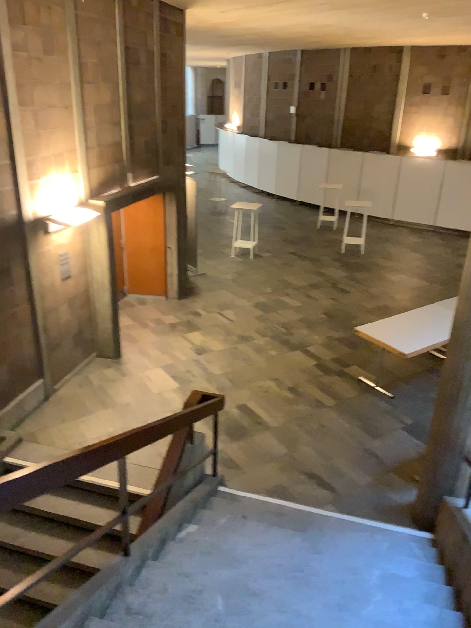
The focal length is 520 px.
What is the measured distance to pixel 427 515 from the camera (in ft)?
14.7

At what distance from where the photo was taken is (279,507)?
4.48 metres

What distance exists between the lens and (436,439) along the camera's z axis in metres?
4.34

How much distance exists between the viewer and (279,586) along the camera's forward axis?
10.1ft

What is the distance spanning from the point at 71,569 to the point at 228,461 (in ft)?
7.65

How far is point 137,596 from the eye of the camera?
8.96 ft

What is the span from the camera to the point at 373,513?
4.83 m

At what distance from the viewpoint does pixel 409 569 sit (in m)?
3.61

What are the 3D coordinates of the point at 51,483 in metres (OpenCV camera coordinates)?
(-0.75, 0.73, 2.13)

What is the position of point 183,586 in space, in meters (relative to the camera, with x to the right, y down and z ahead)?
(-0.28, 1.56, 2.90)

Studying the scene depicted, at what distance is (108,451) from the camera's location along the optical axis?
260cm

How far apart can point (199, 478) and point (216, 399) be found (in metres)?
0.92

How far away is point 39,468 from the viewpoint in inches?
82.0

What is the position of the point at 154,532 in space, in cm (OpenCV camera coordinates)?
(-54, 152, 350)

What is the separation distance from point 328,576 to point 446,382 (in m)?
1.82
